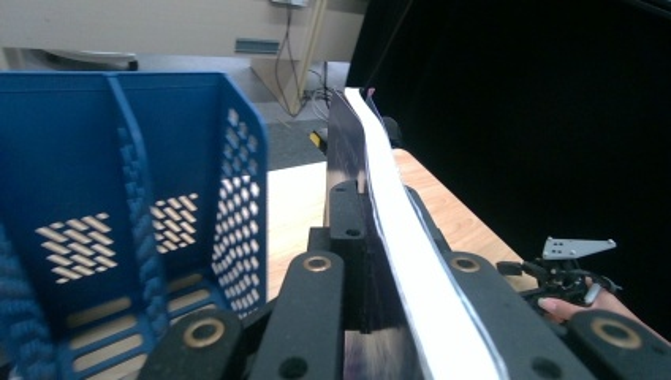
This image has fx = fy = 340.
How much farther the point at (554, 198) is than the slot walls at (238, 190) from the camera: 0.953 meters.
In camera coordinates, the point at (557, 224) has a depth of 1.269 meters.
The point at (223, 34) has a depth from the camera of 1.459 meters.
